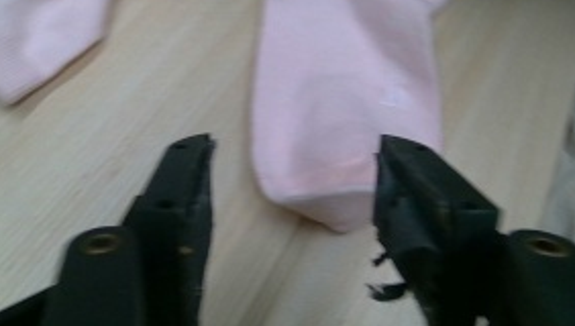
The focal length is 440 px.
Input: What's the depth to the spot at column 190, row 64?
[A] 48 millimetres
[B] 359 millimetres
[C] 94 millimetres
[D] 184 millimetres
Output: D
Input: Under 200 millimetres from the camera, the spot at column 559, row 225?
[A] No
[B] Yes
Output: A
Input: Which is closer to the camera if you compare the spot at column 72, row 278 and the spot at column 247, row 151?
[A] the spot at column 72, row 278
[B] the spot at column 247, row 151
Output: A
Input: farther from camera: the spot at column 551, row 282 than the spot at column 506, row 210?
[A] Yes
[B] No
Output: B
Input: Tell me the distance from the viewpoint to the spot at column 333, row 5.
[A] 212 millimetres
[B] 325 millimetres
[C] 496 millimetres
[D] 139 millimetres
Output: A
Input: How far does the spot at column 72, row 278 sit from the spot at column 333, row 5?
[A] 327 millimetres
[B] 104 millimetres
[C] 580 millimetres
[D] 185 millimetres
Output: D
